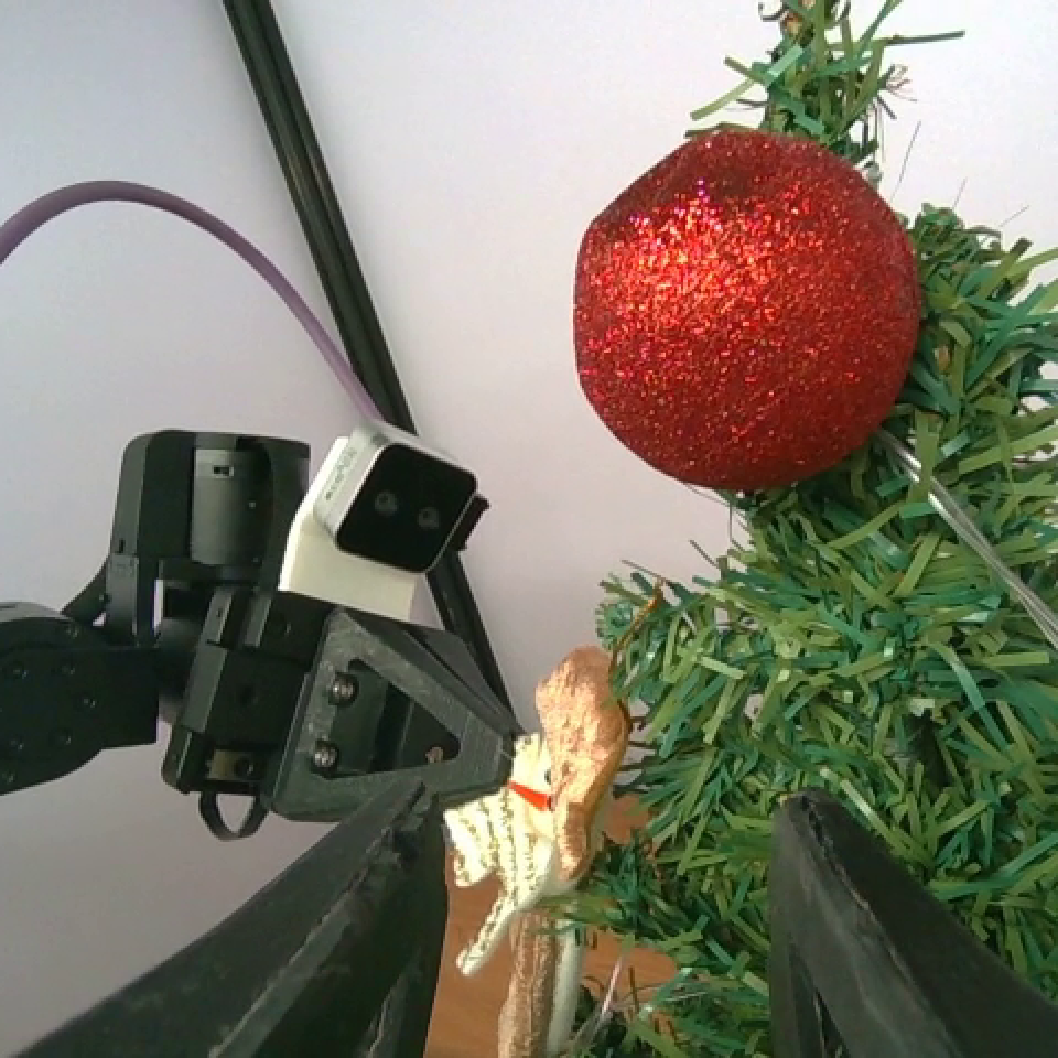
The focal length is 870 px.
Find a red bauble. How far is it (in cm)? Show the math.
Pixel: (748, 298)
Opposite edges: (613, 433), (878, 197)
Size in the image = sqrt((878 - 613)^2 + (433 - 197)^2) = 355 px
True size: about 4.6 cm
Distance = focal length * true size / size in the image = 870 * 4.6 / 355 = 11.3 cm
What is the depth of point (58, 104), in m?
0.648
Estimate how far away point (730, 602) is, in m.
0.165
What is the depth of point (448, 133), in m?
0.687
